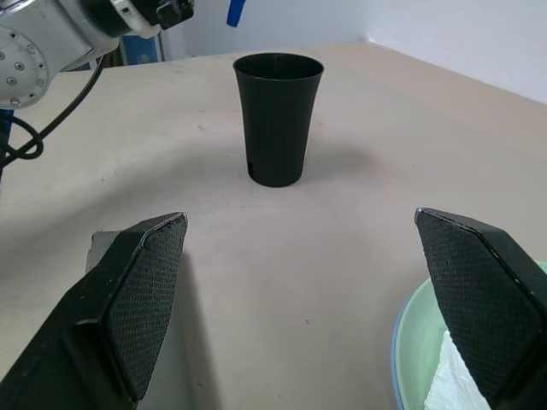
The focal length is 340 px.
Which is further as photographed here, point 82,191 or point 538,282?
point 82,191

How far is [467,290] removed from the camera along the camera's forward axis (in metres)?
0.075

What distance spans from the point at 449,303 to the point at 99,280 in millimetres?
80

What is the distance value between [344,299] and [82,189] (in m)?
0.274

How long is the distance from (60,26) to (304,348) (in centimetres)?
27.3

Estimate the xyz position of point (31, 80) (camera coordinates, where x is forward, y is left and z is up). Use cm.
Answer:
(23.6, 16.9, 8.9)

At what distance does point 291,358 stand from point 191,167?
231 mm

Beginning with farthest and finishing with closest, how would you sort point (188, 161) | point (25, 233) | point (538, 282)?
point (188, 161), point (25, 233), point (538, 282)

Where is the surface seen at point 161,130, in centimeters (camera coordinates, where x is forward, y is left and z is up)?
(43.1, 13.7, 9.7)

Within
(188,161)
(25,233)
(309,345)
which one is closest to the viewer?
(309,345)

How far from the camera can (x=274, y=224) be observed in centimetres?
30.1

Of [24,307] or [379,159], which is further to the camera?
[379,159]

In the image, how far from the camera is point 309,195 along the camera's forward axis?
1.089 ft

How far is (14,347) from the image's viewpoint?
0.683 feet

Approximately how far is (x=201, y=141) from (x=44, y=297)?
0.776 ft

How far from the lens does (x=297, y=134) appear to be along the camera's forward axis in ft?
0.965

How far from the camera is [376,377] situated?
0.196m

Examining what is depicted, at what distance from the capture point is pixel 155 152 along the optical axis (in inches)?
15.35

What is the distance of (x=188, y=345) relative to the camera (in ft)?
0.693

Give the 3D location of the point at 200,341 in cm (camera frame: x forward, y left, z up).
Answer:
(21.3, 4.3, -8.7)

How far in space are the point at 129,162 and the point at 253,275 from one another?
0.212 meters

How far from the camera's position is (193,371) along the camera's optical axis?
198 millimetres
